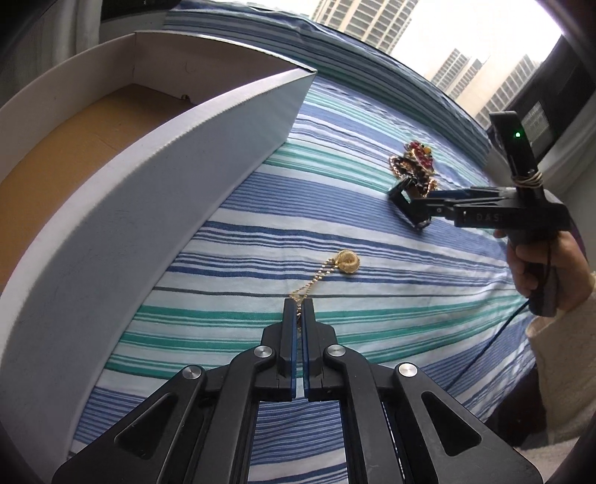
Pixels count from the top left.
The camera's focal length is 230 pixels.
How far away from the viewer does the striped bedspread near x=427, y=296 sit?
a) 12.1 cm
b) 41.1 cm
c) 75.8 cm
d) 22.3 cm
d)
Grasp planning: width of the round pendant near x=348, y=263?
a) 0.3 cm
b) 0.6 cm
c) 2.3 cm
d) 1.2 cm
c)
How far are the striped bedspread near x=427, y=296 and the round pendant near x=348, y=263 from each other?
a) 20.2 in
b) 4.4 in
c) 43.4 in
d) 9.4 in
b)
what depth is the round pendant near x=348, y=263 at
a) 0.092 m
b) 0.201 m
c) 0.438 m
b)
